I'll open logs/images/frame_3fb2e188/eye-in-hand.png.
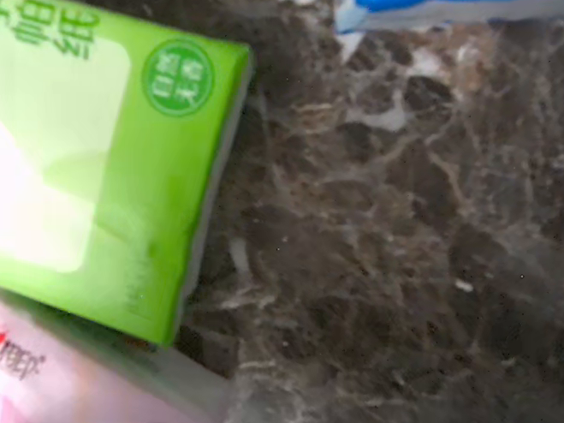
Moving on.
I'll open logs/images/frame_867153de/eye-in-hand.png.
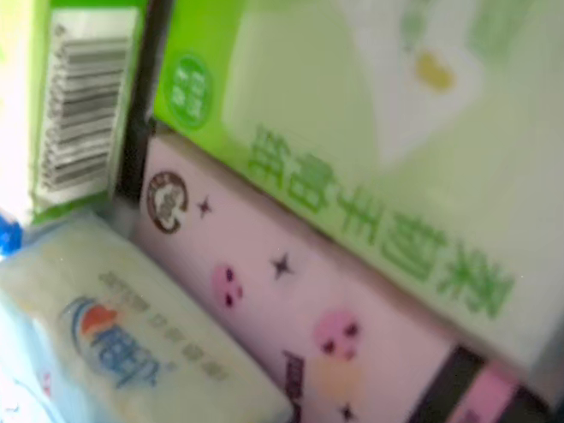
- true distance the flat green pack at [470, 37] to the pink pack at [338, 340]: 4.1 centimetres
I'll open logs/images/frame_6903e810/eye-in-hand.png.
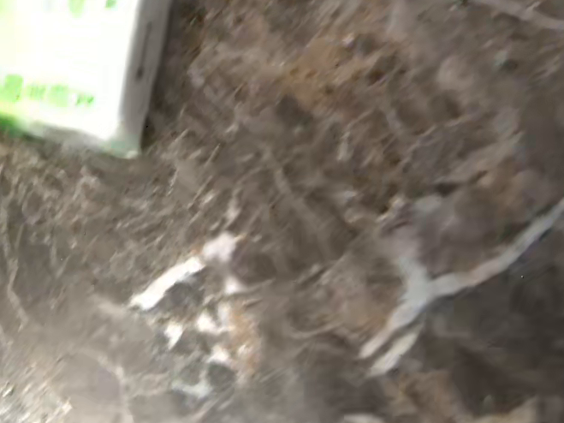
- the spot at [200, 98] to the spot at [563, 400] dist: 12.8 centimetres
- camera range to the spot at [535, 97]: 17.6 centimetres
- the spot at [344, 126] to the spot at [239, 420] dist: 8.8 centimetres
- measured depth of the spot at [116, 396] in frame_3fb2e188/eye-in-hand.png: 10.2 centimetres
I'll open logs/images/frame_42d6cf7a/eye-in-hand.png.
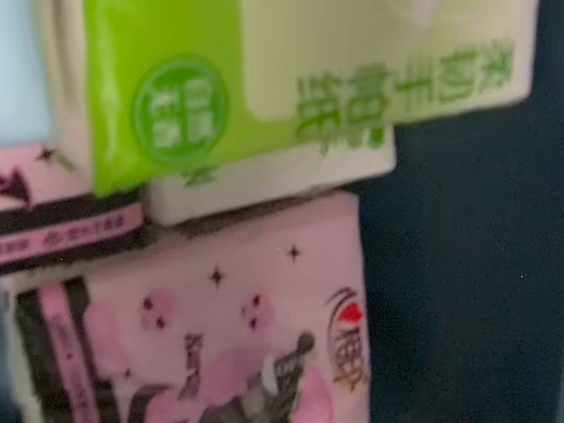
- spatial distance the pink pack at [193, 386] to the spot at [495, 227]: 6.1 centimetres
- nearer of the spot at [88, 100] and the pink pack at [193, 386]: the spot at [88, 100]
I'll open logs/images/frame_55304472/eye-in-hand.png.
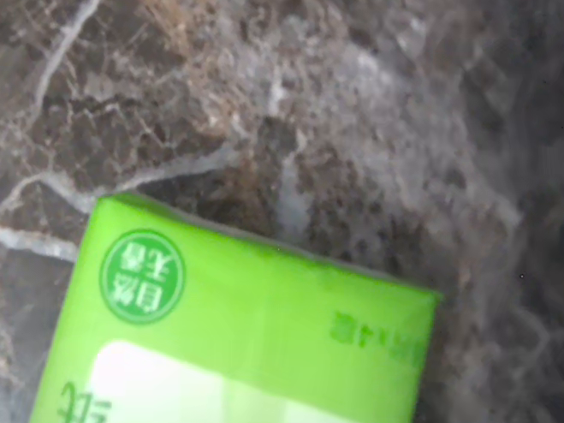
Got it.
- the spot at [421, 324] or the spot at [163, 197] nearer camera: the spot at [421, 324]
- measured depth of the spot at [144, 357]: 7.7 centimetres
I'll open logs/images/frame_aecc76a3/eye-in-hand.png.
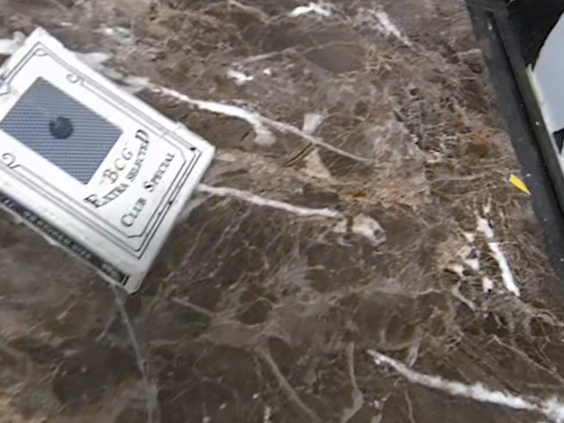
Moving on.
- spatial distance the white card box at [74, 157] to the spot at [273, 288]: 9.7 centimetres
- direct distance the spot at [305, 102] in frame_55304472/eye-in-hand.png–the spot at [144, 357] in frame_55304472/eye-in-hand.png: 5.6 centimetres
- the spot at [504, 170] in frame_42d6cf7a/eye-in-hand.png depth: 10.9 centimetres
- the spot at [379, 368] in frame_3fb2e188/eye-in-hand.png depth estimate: 13.0 centimetres
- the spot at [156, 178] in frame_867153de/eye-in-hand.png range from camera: 10.1 centimetres
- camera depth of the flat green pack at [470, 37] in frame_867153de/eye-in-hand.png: 7.1 centimetres
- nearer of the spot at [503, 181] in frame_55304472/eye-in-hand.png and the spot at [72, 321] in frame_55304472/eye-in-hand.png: the spot at [72, 321] in frame_55304472/eye-in-hand.png
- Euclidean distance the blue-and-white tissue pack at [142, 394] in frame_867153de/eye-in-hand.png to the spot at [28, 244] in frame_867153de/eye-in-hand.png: 3.4 centimetres
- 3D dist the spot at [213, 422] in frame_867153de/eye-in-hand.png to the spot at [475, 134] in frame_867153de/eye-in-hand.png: 5.0 centimetres
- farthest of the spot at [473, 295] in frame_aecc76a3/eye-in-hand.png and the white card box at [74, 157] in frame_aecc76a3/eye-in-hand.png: the spot at [473, 295] in frame_aecc76a3/eye-in-hand.png
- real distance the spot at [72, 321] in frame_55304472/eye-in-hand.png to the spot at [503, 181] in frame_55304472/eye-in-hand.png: 7.8 centimetres
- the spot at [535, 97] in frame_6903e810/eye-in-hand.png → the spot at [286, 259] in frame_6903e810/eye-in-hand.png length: 8.0 centimetres
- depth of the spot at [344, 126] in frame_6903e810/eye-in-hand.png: 18.0 centimetres
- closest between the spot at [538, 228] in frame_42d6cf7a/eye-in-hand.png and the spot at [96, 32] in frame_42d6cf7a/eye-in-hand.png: the spot at [96, 32] in frame_42d6cf7a/eye-in-hand.png
